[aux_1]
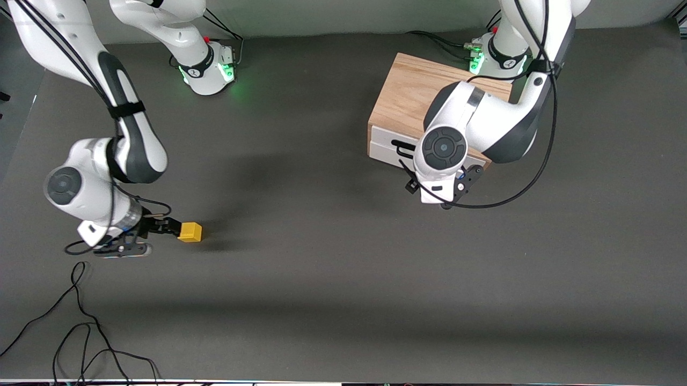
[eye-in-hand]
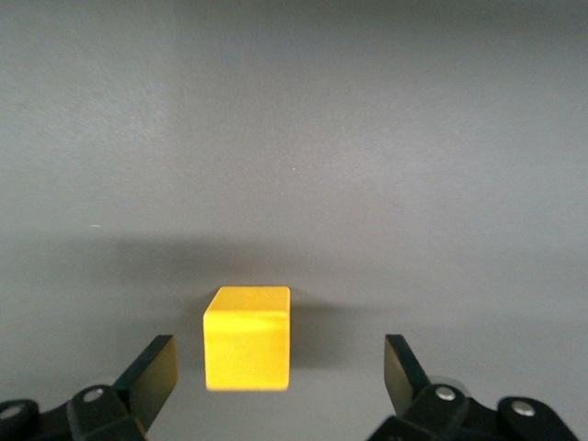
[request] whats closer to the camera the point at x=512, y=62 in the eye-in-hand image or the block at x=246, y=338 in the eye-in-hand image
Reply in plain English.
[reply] Pretty sure it's the block at x=246, y=338 in the eye-in-hand image.
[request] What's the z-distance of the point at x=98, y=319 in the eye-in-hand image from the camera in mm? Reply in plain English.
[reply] Looks like 259mm.
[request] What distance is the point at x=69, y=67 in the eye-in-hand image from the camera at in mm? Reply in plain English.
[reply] About 240mm from the camera.
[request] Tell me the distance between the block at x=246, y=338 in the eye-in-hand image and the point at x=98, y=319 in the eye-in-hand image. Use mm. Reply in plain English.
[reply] That's roughly 135mm.
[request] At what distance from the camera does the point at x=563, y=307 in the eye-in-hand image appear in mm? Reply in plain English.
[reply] The depth is 267mm.
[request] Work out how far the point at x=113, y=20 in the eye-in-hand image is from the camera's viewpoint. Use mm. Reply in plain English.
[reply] Looks like 238mm.
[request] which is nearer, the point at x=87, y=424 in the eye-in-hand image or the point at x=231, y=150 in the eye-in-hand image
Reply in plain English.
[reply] The point at x=87, y=424 in the eye-in-hand image, by the look of it.
